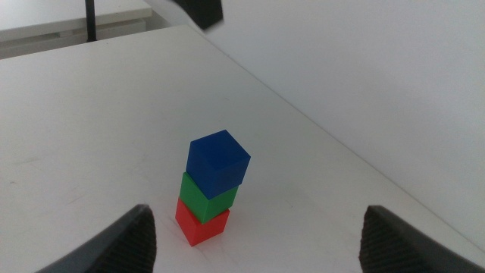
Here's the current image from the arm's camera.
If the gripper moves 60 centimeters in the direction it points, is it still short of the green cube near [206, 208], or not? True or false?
False
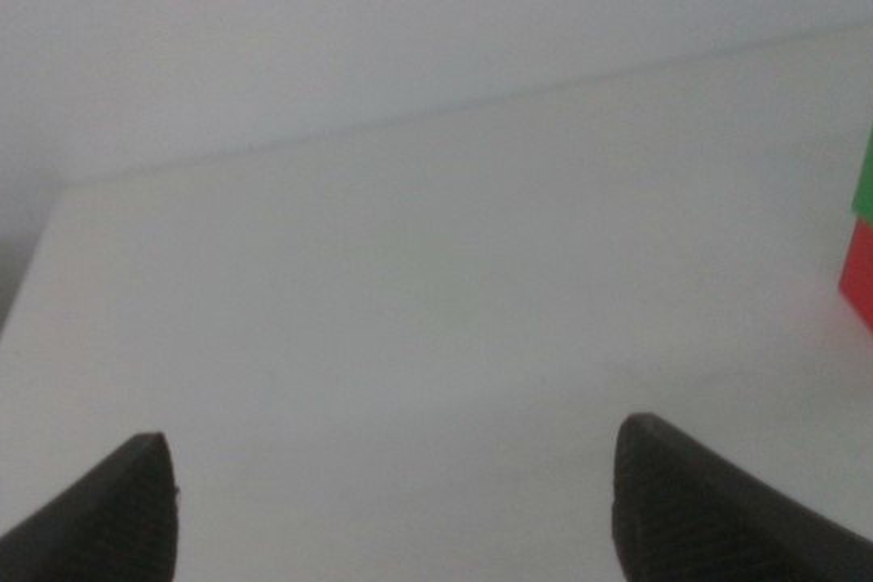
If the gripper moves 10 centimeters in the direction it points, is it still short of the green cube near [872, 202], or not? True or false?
True
